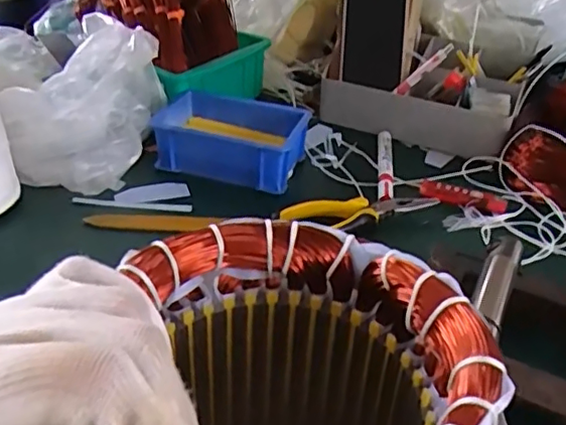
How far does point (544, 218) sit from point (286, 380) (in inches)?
15.62

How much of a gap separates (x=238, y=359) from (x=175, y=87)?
44.8cm

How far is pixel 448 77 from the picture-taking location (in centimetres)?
64.4

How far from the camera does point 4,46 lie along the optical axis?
698 millimetres

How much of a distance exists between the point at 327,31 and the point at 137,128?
1.147 ft

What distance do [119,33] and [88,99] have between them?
7.9 cm

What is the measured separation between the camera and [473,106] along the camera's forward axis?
2.113 feet

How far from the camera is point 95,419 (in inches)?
4.86

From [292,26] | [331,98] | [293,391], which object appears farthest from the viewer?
[292,26]

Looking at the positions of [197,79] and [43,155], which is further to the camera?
[197,79]

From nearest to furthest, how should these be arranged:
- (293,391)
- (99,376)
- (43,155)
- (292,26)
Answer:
(99,376), (293,391), (43,155), (292,26)

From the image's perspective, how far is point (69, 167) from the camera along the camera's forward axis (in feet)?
1.834

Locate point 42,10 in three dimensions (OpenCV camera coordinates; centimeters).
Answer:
(-29.8, -25.0, 73.5)

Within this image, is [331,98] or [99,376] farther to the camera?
[331,98]

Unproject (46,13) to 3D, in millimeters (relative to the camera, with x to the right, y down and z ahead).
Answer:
(-293, -246, 734)

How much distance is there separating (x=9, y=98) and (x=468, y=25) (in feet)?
1.675

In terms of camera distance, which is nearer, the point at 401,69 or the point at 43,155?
the point at 43,155

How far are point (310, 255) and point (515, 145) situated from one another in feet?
1.415

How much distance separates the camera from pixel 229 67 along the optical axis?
0.683 metres

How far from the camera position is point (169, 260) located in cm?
22.4

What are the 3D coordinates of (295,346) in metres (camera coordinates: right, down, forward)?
(0.006, 0.060, 0.263)

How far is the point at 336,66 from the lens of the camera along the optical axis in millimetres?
710

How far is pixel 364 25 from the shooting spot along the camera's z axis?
692mm
